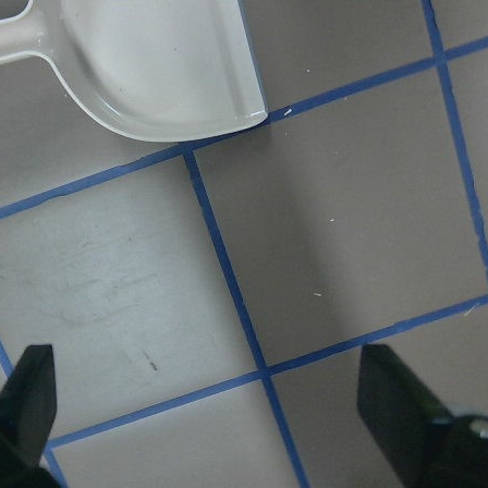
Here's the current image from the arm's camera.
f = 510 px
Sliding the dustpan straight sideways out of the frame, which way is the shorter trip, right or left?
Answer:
left
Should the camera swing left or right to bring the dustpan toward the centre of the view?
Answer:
left
